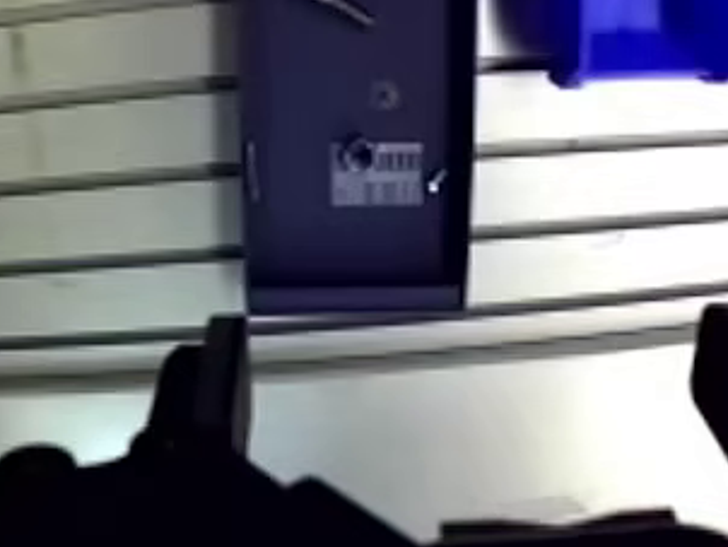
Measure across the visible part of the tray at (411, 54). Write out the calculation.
Actual size ≈ 12.8 cm
Opposite edges: (239, 124), (473, 124)
Size in the image = 473 − 239 = 234 px
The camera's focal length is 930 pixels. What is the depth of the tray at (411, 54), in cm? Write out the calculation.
Depth = focal length × actual size / size in the image = 930 × 12.8 / 234 = 50.9 cm
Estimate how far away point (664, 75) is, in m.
0.470
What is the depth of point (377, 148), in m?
0.515
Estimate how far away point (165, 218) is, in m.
0.534
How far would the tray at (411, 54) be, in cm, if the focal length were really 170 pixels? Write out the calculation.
Depth = focal length × actual size / size in the image = 170 × 12.8 / 234 = 9.3 cm
